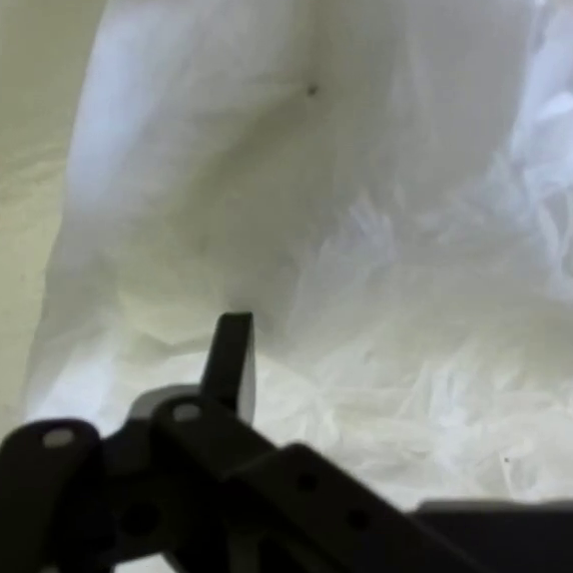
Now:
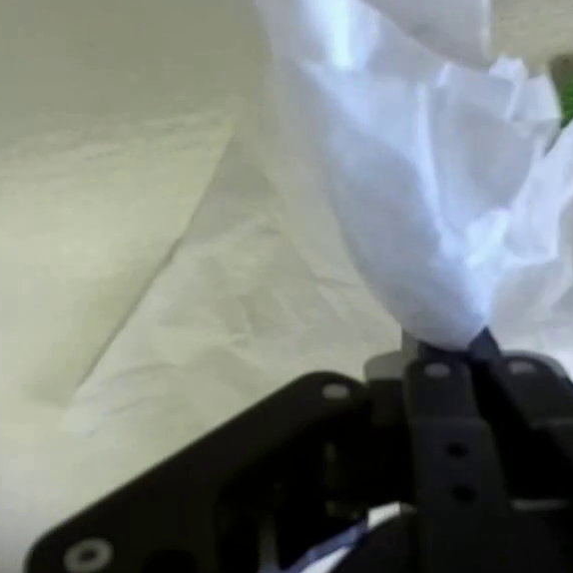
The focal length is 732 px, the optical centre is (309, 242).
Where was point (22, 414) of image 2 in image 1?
hidden
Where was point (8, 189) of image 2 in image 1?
[63, 166]
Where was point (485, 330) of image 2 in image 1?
moved
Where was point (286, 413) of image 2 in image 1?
on the gripper
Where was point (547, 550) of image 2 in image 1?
on the gripper
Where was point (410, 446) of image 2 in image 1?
on the gripper
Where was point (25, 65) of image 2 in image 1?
out of view
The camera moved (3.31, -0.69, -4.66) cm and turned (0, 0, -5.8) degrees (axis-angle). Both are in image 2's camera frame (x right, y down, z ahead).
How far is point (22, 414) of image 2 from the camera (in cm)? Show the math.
Same point in image 1: hidden, so can't triangulate
Estimated depth: about 24.3 cm
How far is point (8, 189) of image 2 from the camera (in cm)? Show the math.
Same point in image 1: (63, 166)
Lens distortion: small
Without the rotation = (63, 166) rotated by (0, 0, 5.8) degrees = (72, 142)
Parallax in x = 72 - 8 = 64 px
Pixels from centre = 72 - 309 = -237 px
Depth = (focal length * move right - pixels from centre * move ahead) / parallax = (732 * 3.31 - (-237) * (-4.66)) / 64 = (2422.92 - 1104.42) / 64 = 1318.5 / 64 = 20.6 cm
